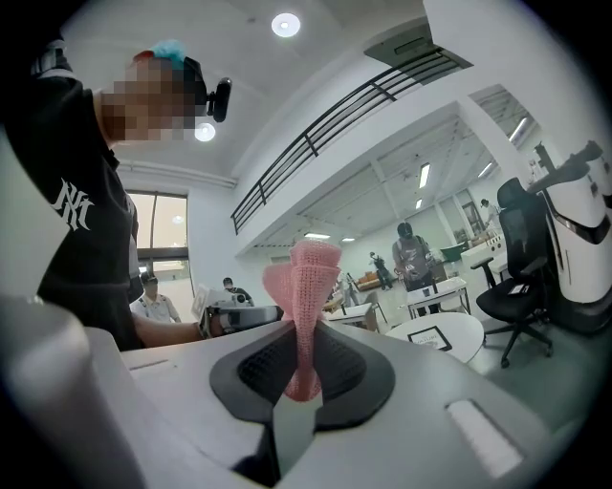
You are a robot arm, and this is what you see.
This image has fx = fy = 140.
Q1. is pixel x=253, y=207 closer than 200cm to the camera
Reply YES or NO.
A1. NO

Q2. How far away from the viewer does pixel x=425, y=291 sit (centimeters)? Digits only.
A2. 142.0

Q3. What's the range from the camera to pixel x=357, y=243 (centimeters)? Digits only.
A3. 637.0

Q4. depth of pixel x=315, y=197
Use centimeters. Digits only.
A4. 235.7

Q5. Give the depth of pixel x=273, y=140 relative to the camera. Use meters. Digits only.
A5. 3.038

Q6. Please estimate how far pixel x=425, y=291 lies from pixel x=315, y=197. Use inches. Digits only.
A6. 83.4

